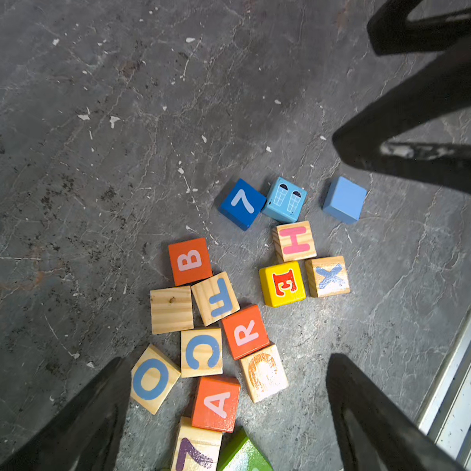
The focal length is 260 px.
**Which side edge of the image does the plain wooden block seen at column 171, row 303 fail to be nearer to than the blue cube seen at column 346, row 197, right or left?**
right

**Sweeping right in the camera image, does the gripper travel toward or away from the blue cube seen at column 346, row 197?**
toward

